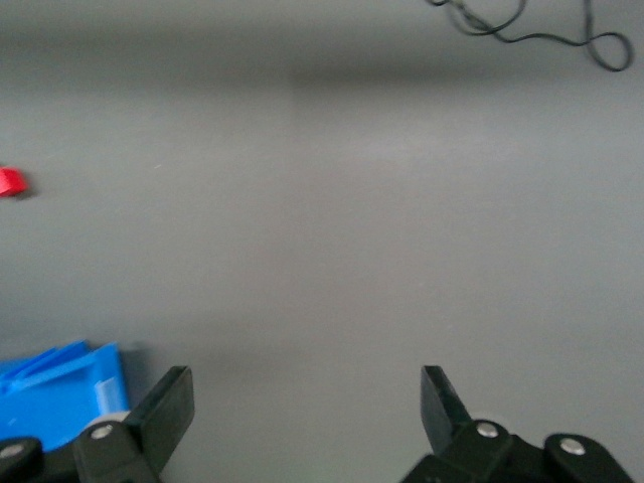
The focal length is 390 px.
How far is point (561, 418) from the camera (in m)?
0.65
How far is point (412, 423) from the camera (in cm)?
65.2
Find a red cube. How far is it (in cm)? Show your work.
Location: (9, 183)
Opposite edges: (15, 168), (15, 195)
Span in pixels = 195 − 168 = 27 px
Real span ≈ 4.3 cm
Depth = focal length × real span / span in pixels = 390 × 4.3 / 27 = 62.1 cm
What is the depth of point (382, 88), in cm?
59.8
